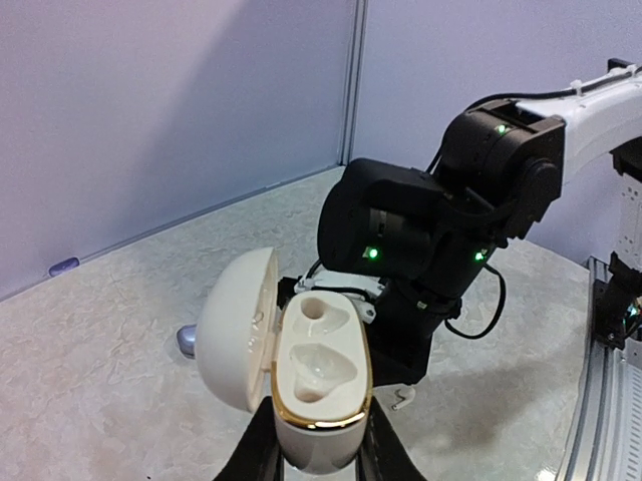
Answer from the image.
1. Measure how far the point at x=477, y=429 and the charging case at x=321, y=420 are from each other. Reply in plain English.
The point at x=477, y=429 and the charging case at x=321, y=420 are 34.4 cm apart.
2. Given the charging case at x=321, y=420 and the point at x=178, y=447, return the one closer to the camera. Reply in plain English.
For the charging case at x=321, y=420 versus the point at x=178, y=447, closer to the camera is the charging case at x=321, y=420.
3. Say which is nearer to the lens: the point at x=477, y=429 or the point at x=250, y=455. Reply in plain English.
Comparing the point at x=477, y=429 and the point at x=250, y=455, the smaller distance from the camera belongs to the point at x=250, y=455.
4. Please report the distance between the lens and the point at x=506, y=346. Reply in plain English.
The distance from the camera to the point at x=506, y=346 is 40.7 cm.
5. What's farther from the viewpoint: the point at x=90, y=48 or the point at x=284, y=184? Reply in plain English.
Of the point at x=90, y=48 and the point at x=284, y=184, the one with the larger depth is the point at x=284, y=184.
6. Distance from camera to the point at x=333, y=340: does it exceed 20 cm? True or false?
false
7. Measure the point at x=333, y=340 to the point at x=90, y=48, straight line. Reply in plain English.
Taking depth into account, the point at x=333, y=340 and the point at x=90, y=48 are 56.6 cm apart.
